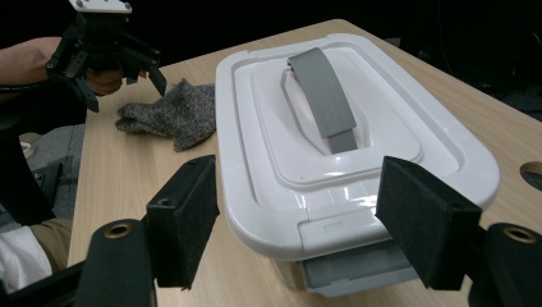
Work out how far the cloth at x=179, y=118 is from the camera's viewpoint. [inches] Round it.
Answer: 16 in
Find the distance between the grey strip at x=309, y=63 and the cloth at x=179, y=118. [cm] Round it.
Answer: 26 cm
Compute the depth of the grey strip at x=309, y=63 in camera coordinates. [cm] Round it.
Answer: 20 cm
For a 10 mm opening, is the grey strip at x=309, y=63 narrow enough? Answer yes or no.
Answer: no
